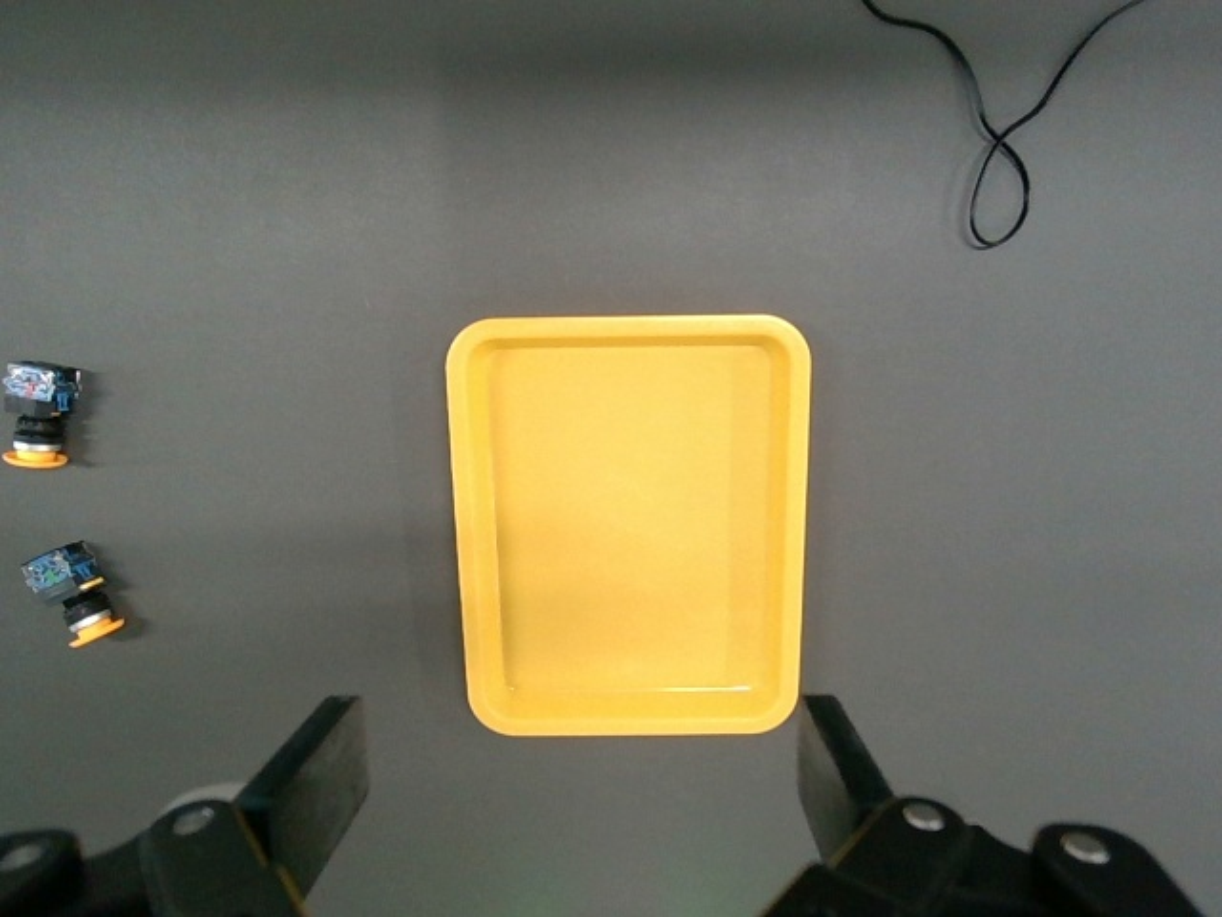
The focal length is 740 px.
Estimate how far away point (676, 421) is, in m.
0.570
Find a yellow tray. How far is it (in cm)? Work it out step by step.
Position in the image: (631, 449)
Endpoints: (627, 318), (632, 733)
Apparent size = √((632 − 627)² + (733 − 318)²) = 415 px
Actual size ≈ 33.3 cm
Distance = focal length × actual size ÷ apparent size = 740 × 33.3 ÷ 415 = 59.4 cm
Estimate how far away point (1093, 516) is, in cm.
58.3
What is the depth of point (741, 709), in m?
0.605
